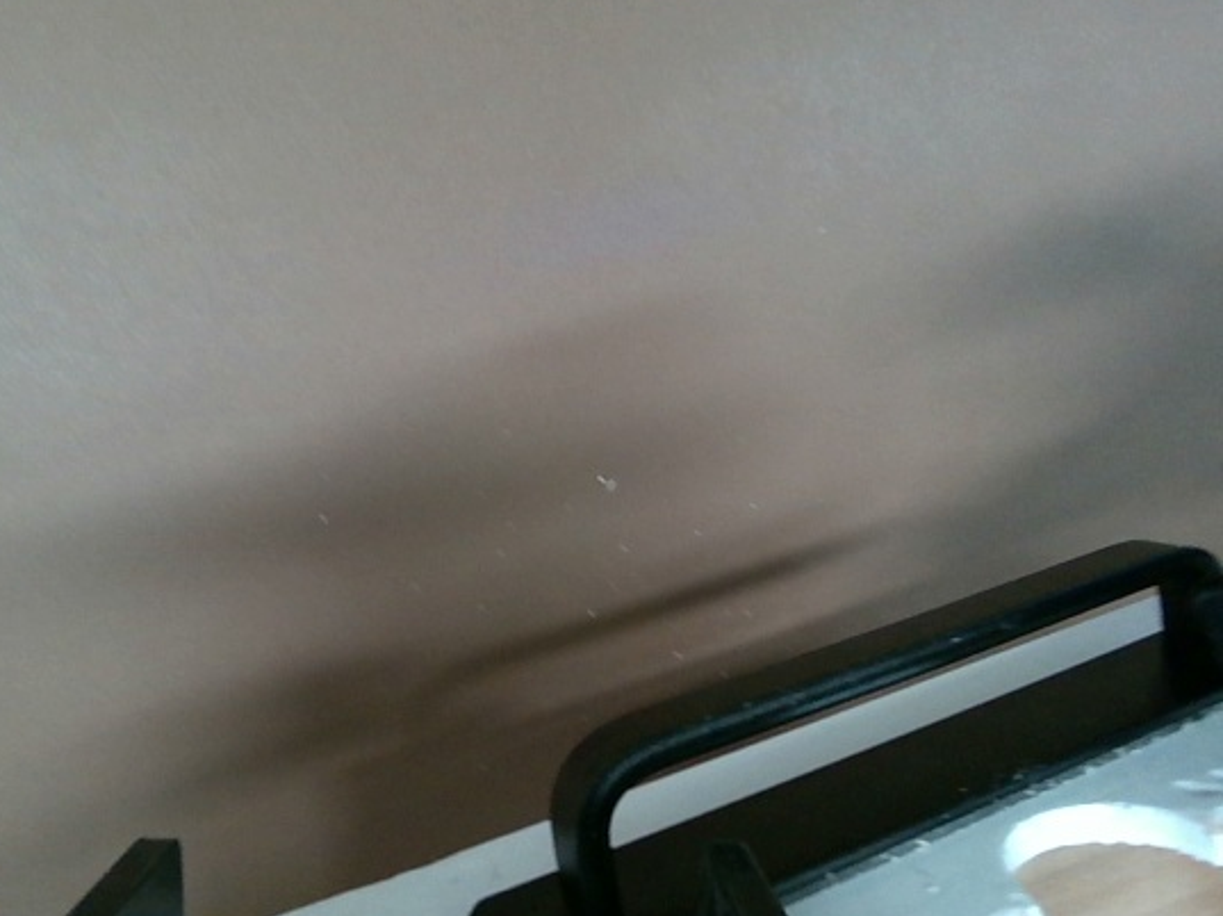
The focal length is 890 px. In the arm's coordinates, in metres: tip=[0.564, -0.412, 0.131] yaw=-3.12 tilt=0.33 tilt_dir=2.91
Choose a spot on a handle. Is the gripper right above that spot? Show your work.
Handle: pixel (688, 728)
Going straight down, the gripper lands at: (338, 648)
Error right in the picture ≈ 0.053 m
Error up in the picture ≈ 0.017 m (as if seen from straight overhead; perspective puts the point's pixel below the landing spot)
Picture right, in the arm's axes = (cos(yaw), sin(yaw)) = (cos(-3.12), sin(-3.12)) = (-1.000, -0.022)
Picture up, in the arm's axes = (-sin(yaw), cos(yaw)) = (0.022, -1.000)
Move = error right × picture right + error up × picture up = 0.053 × (-1.000, -0.022) + 0.017 × (0.022, -1.000) = (-0.053, -0.018) m
Target = tip + move = (0.564, -0.412) + (-0.053, -0.018) = (0.511, -0.430) m
Length of the move = √((-0.053)² + (-0.018)²) = 0.056 m
Lined up (within 0.02 m)? 0.056 ≥ 0.02, so no
